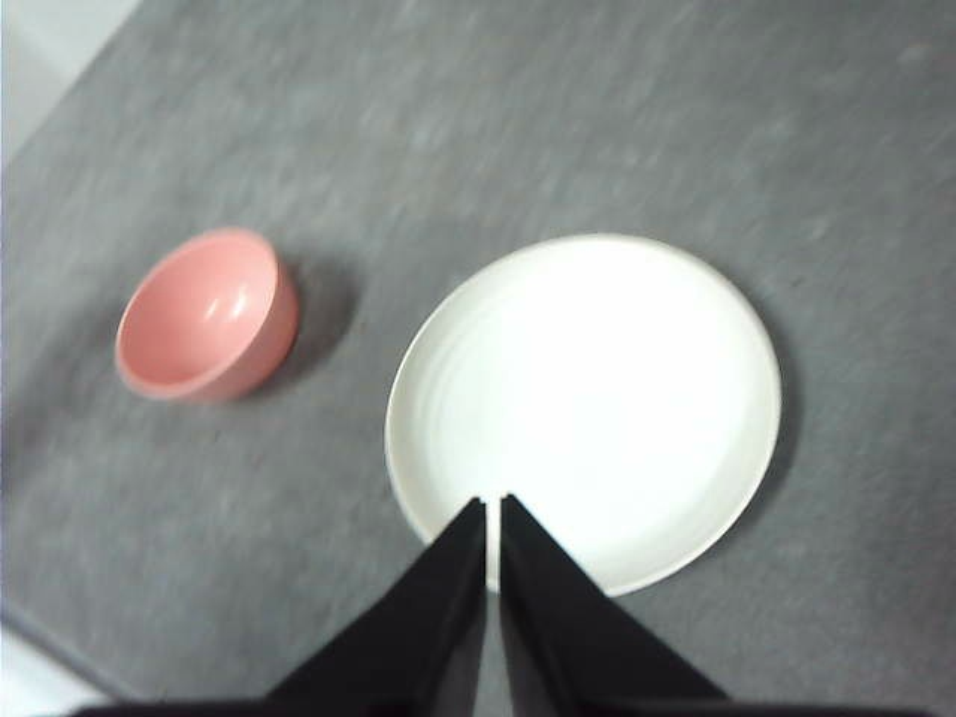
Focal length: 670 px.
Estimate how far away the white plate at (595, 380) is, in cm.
35.4
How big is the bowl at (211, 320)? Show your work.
Real size ≈ 11.9 cm
Edge pixels: (124, 378), (286, 271)
Size in pixels = √((286 - 124)² + (378 - 271)²) = 194 px
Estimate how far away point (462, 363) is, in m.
0.396
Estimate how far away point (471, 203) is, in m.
0.466
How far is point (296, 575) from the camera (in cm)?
37.6
